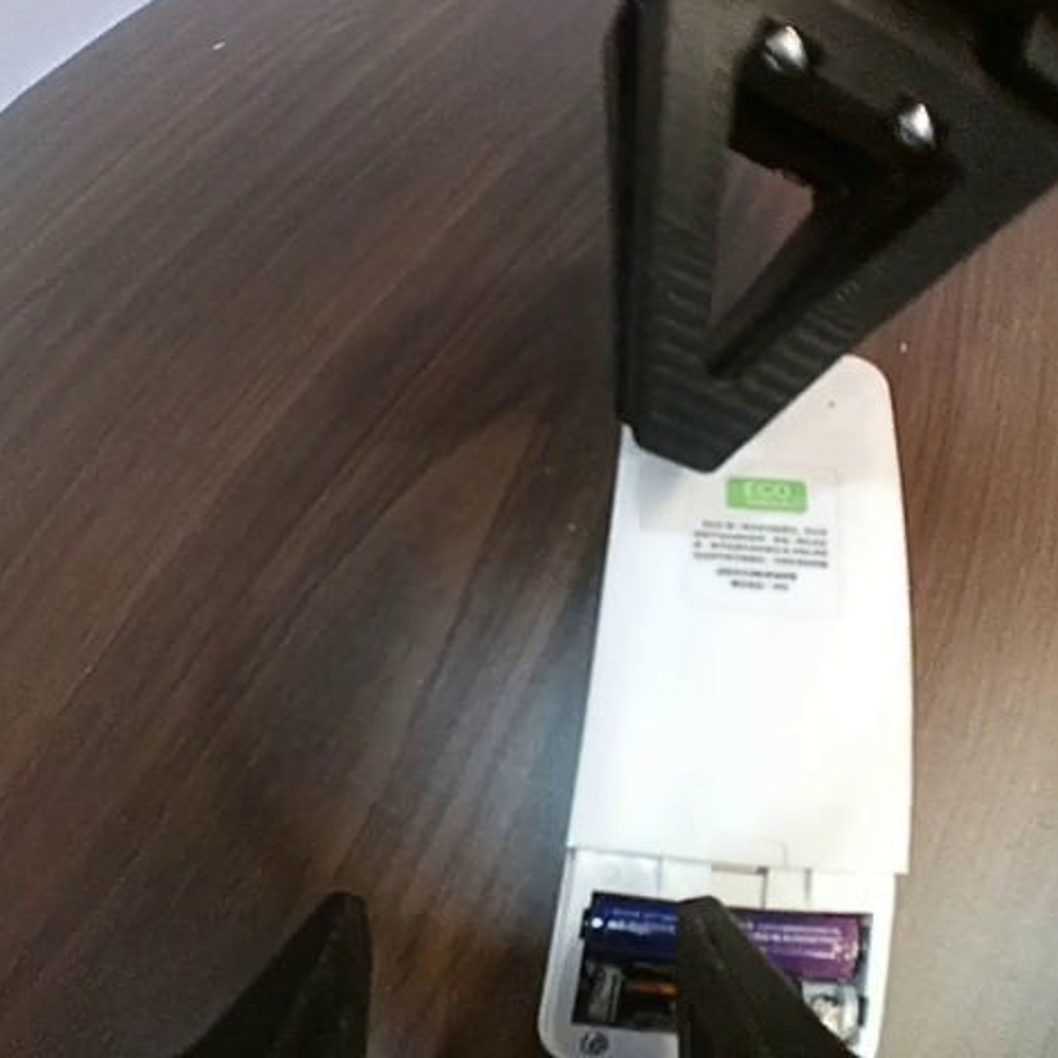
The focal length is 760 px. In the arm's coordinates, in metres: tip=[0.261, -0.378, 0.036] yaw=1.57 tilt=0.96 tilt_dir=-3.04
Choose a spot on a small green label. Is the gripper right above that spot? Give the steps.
Small green label: at (782, 496)
Spot straight below the gripper: (544, 935)
Gap right in the picture ≈ 0.046 m
Gap up in the picture ≈ 0.071 m
Picture right, in the arm's axes = (cos(yaw), sin(yaw)) = (cos(1.57), sin(1.57)) = (0.001, 1.000)
Picture up, in the arm's axes = (-sin(yaw), cos(yaw)) = (-1.000, 0.001)
Move = gap right × picture right + gap up × picture up = 0.046 × (0.001, 1.000) + 0.071 × (-1.000, 0.001) = (-0.071, 0.046) m
Goal = tip + move = (0.261, -0.378) + (-0.071, 0.046) = (0.190, -0.332) m
Distance to move = √((-0.071)² + 0.046²) = 0.085 m
Lined up (within 0.02 m)? 0.085 ≥ 0.02, so no
